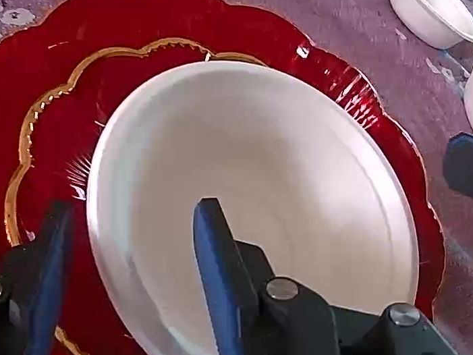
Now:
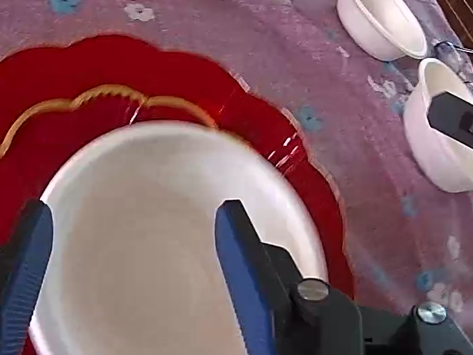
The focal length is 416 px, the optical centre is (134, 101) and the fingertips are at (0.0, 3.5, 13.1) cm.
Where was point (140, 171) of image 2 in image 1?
[214, 109]
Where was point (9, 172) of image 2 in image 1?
[73, 112]
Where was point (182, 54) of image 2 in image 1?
[249, 8]
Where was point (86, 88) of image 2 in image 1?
[153, 39]
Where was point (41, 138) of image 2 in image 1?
[107, 81]
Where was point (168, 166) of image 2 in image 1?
[243, 108]
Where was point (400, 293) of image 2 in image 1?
out of view
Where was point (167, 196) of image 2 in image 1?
[243, 141]
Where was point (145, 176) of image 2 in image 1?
[220, 116]
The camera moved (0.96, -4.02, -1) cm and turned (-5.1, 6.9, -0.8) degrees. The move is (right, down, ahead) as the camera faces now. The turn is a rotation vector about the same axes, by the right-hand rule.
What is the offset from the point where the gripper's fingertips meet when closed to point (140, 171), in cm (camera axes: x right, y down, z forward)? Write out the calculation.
Match in image 1: (214, 109)
Lens distortion: small
With the camera's turn undone = (214, 109) rotated by (5.1, -6.9, 0.8) degrees = (163, 73)
Disparity in y = 73 − 171 = -98 px
Pixels from centre = 73 − 101 = -28 px
Depth = (focal length × move down − pixels from centre × move ahead) / disparity = (416 × (-4.02) − (-28) × (-1)) / (-98) = (-1672.32 − 28) / (-98) = -1700.32 / (-98) = 17.4 cm
Right of the camera = (x − centre x) × depth / focal length = (140 − 134) × 17.4 / 416 = 0.3 cm
Down from the camera = (y − centre y) × depth / focal length = (171 − 101) × 17.4 / 416 = 2.9 cm
Offset = (right, down, depth) − fingertips = (0.3, 2.9, 17.4) − (0.0, 3.5, 13.1) = (0.3, -0.6, 4.3) cm
Between the fingers? no
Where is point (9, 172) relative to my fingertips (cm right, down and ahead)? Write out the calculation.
Match in image 1: (73, 112)
Lens distortion: small
With the camera's turn undone = (73, 112) rotated by (5.1, -6.9, 0.8) degrees = (21, 73)
Disparity in y = 73 − 172 = -99 px
Pixels from centre = 73 − 101 = -28 px
Depth = (focal length × move down − pixels from centre × move ahead) / disparity = (416 × (-4.02) − (-28) × (-1)) / (-99) = (-1672.32 − 28) / (-99) = -1700.32 / (-99) = 17.2 cm
Right of the camera ≈ -5.4 cm
Down from the camera ≈ 3.1 cm
Offset = (right, down, depth) − fingertips = (-5.4, 3.1, 17.2) − (0.0, 3.5, 13.1) = (-5.4, -0.4, 4.1) cm
Between the fingers? no
